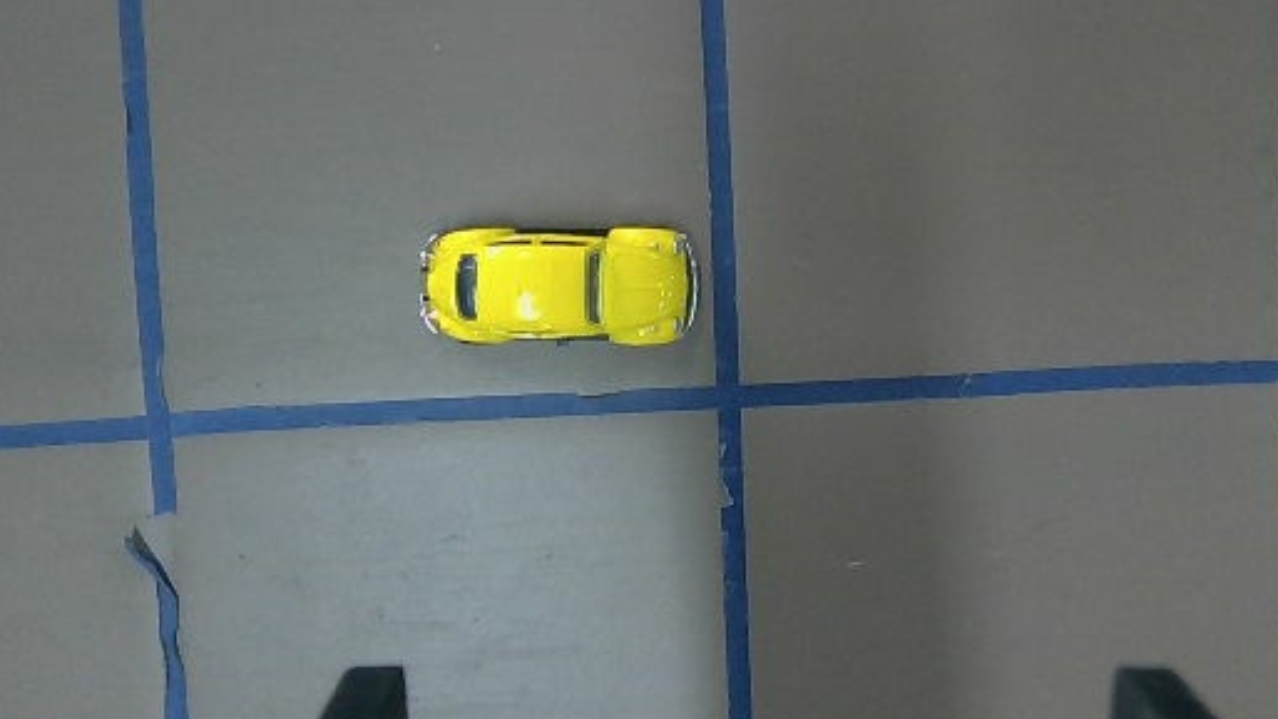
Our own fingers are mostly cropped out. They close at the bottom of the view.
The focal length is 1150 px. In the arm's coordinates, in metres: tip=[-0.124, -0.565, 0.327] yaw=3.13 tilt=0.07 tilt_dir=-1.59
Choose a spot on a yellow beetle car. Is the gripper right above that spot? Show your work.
Yellow beetle car: pixel (496, 282)
Going straight down, the gripper lands at: (690, 389)
Gap right in the image ≈ -0.079 m
Gap up in the image ≈ 0.048 m
Image right, in the arm's axes = (cos(yaw), sin(yaw)) = (cos(3.13), sin(3.13)) = (-1.000, 0.012)
Image up, in the arm's axes = (-sin(yaw), cos(yaw)) = (-0.012, -1.000)
Move = gap right × image right + gap up × image up = -0.079 × (-1.000, 0.012) + 0.048 × (-0.012, -1.000) = (0.078, -0.049) m
New position = tip + move = (-0.124, -0.565) + (0.078, -0.049) = (-0.046, -0.614) m
Distance to move = √(0.078² + (-0.049)²) = 0.092 m
Lined up (within 0.02 m)? 0.092 ≥ 0.02, so no
